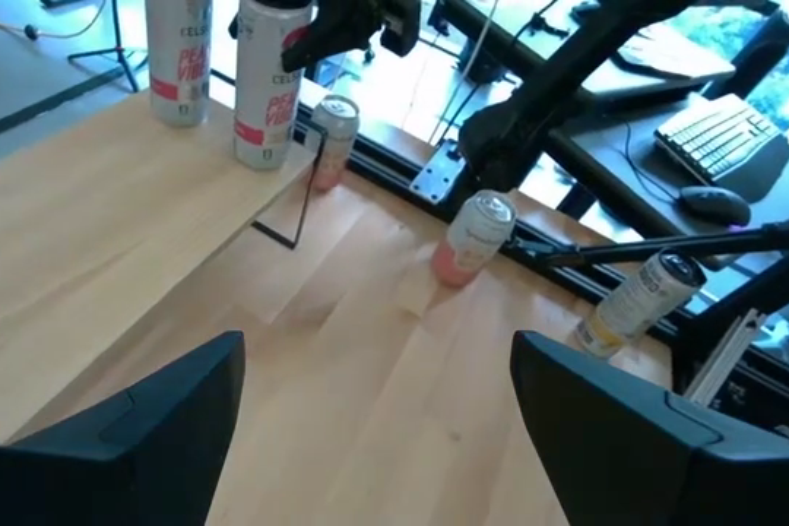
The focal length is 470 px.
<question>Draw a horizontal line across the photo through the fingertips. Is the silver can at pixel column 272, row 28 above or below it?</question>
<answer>above</answer>
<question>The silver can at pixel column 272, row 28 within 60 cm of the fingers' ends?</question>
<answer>yes</answer>
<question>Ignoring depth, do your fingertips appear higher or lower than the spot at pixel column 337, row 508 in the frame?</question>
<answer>higher</answer>
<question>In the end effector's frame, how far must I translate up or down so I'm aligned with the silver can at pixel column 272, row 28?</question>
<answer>up 10.4 cm</answer>
